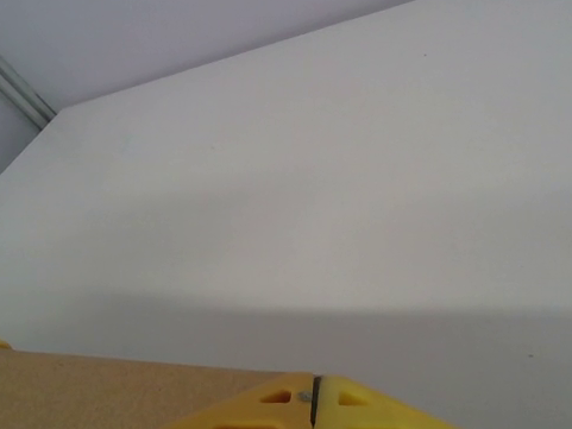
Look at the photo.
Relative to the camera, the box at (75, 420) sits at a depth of 12.9 cm.
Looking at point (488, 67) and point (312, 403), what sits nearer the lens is point (312, 403).
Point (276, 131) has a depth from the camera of 37.3 cm.
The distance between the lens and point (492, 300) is 19.3 cm.
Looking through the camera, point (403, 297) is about 21.5 cm away.
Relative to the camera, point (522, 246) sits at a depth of 20.3 cm.
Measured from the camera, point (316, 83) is 39.6 cm away.
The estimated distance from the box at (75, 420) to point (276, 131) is 27.8 cm.
